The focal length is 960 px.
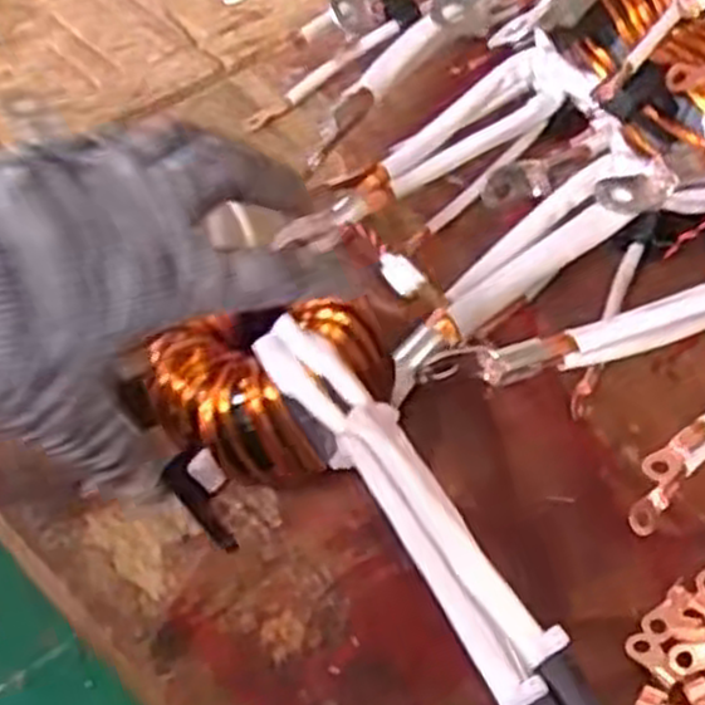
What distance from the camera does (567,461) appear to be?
38.2cm

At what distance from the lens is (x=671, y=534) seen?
357 millimetres

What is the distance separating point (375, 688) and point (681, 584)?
0.118 meters

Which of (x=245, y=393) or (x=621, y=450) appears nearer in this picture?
(x=245, y=393)

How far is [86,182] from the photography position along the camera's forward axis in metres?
0.315

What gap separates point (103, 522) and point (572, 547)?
0.591 ft

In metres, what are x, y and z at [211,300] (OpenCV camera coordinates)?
(-0.042, -0.015, 0.313)

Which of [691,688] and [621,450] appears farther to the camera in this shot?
[621,450]

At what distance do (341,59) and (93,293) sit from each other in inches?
11.56

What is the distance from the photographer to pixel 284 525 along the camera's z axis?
1.236 ft

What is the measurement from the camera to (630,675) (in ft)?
1.064

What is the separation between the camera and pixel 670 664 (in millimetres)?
321

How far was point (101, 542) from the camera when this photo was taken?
381mm

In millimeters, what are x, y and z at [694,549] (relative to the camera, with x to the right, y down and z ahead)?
(132, 76, 352)

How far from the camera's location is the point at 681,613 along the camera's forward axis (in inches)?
13.12

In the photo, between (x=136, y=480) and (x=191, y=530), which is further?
(x=191, y=530)

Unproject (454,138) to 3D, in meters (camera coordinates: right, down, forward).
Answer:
(0.051, -0.103, 0.475)

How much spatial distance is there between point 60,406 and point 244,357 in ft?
0.214

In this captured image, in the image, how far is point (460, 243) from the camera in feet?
1.580

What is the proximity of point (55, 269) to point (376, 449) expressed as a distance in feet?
0.369

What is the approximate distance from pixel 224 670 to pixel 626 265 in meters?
0.255
